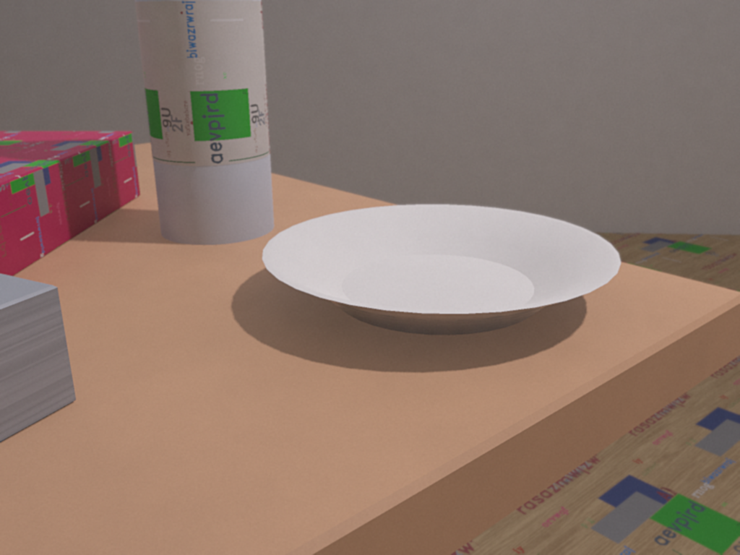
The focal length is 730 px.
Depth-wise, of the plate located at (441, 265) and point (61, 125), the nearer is the plate located at (441, 265).
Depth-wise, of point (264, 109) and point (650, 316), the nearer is point (650, 316).
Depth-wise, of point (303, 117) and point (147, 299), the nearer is point (147, 299).
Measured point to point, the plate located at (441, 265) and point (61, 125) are 317.9 centimetres apart.
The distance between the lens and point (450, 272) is 31.3 centimetres.
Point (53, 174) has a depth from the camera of 36.0 centimetres.
